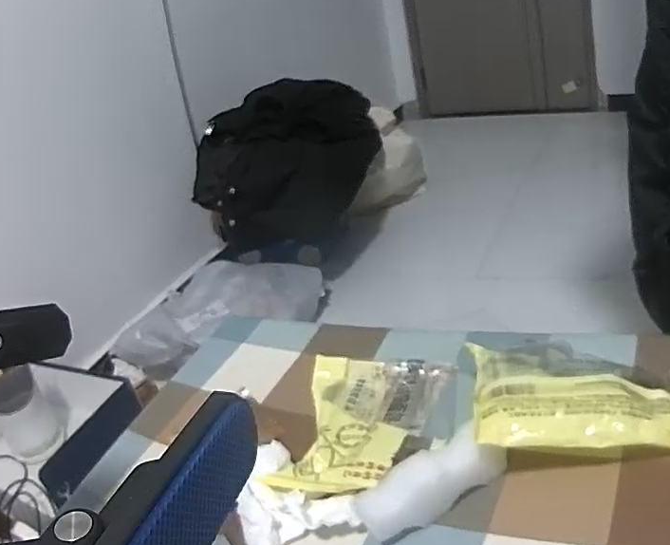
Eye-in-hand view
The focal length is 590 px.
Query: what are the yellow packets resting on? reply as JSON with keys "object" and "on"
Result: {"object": "yellow packets", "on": "checked tablecloth"}
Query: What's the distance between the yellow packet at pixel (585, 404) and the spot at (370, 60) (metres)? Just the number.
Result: 2.40
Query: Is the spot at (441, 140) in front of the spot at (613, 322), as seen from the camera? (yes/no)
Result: no
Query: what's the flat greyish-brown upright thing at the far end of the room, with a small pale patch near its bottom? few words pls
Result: looks like a door
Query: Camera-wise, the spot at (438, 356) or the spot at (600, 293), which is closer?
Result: spot at (438, 356)
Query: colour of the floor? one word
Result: white
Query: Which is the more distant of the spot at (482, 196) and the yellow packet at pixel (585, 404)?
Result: spot at (482, 196)
